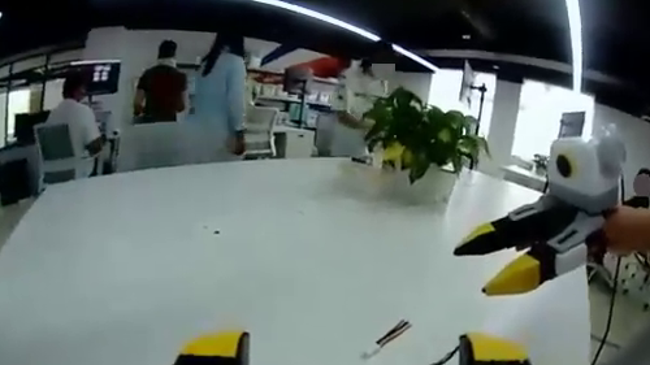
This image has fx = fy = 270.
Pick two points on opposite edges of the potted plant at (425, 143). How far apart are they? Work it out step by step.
Real span ~ 32.4 cm
Edges: (377, 100), (458, 172)
Span in the image = sqrt((458 - 377)**2 + (172 - 100)**2) = 108 px
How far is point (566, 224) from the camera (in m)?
0.22
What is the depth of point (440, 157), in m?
0.73
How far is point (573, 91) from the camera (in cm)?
357.9
